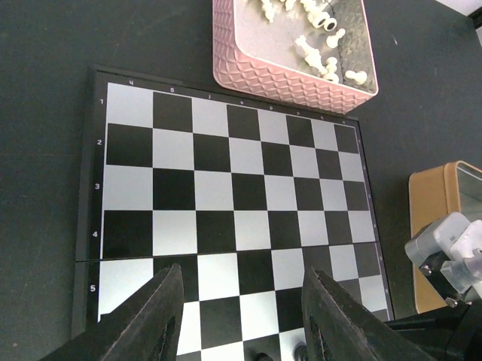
Q1. Could you tell me how far to the left or right the pink tin at <258, 60> is from the fingers?
A1. 0.010 m to the right

Q2. Given the wrist camera frame, should the end effector be moved up or down to point directly at the pink tin at <258, 60>?
a. up
b. down
A2. a

Q3. Along the approach vector, what's the offset from the TCP to the pink tin at <258, 60>?
a. 0.373 m
b. 0.195 m
A3. b

Q4. How far off is the chessboard at <243, 191> from the hand's fingertips?
a. 0.096 m
b. 0.151 m
A4. b

